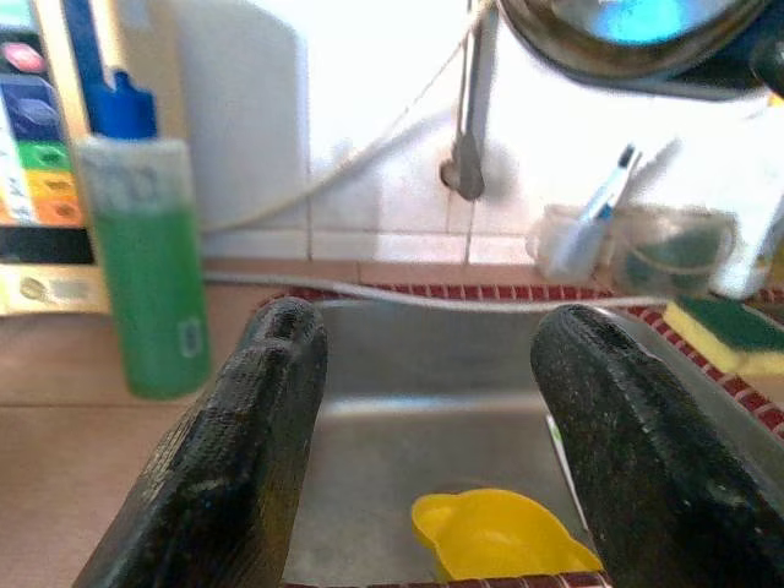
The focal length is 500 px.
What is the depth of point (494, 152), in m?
0.547
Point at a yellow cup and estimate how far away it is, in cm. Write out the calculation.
Pixel: (496, 540)
Edges: (417, 538), (566, 529)
Span in the image = √((566 − 417)² + (538 − 529)²) = 149 px
Real span ≈ 11.6 cm
Distance from the camera = focal length × real span ÷ span in the image = 500 × 11.6 ÷ 149 = 38.9 cm
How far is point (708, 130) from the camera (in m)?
0.566
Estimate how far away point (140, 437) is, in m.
0.304
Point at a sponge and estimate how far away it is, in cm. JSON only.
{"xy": [728, 331], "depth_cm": 43.2}
